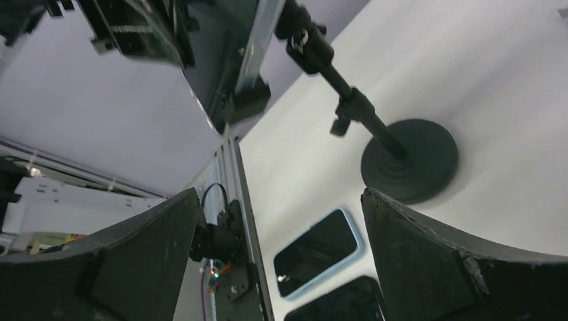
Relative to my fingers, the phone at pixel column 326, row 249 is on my right.
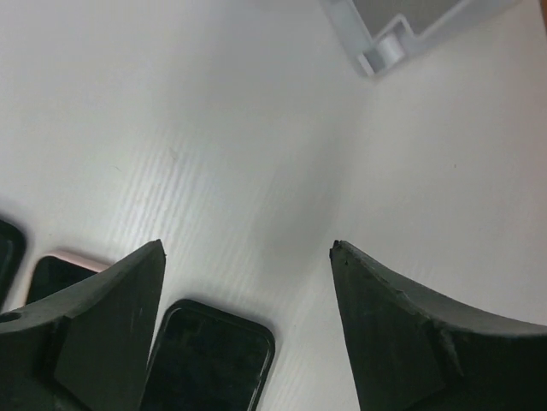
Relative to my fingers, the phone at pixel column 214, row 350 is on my left.
